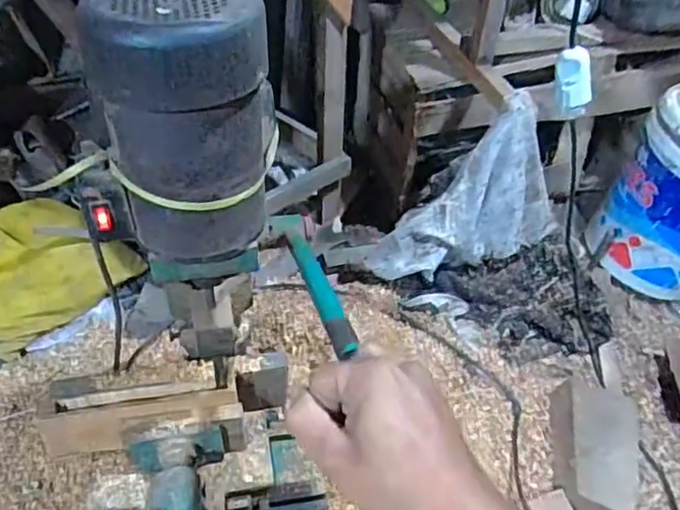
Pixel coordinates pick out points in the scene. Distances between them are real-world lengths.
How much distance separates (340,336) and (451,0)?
3.643ft

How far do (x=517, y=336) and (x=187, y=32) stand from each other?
2.951ft

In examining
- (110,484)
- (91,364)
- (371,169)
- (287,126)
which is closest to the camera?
(110,484)

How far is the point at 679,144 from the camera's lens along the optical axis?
3.812 ft

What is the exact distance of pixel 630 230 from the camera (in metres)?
1.318

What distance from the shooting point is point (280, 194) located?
1227mm

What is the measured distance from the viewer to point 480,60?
44.09 inches

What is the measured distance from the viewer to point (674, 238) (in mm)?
1258

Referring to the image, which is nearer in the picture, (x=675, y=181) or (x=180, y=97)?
(x=180, y=97)

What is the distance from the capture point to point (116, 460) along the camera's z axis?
0.751 metres

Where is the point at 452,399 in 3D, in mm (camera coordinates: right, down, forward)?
(180, 230, 1012)

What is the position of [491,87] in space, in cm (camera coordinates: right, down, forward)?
(26.0, -28.9, 109.5)

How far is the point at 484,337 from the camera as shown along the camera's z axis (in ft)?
3.699

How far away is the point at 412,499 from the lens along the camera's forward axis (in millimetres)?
313

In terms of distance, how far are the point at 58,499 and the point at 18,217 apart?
0.594 metres

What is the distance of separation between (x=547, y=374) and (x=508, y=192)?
326mm

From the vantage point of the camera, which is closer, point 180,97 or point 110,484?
point 180,97

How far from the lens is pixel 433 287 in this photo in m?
1.167

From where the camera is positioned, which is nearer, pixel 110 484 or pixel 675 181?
pixel 110 484

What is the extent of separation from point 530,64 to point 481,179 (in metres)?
0.234

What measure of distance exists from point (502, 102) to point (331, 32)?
12.22 inches

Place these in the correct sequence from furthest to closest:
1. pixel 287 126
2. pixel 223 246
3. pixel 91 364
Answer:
pixel 287 126 > pixel 91 364 > pixel 223 246

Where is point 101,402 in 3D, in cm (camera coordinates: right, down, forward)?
(-28.3, 17.5, 72.3)
